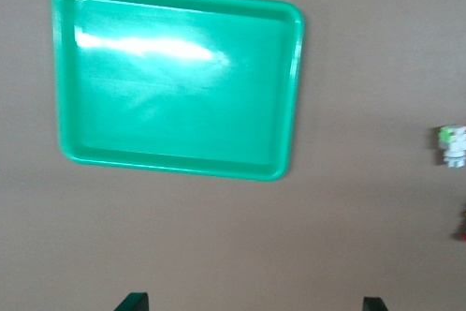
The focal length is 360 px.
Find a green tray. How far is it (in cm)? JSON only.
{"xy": [177, 80], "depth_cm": 53.2}
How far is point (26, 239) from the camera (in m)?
0.59
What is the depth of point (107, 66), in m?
0.52
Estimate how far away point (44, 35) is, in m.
0.51
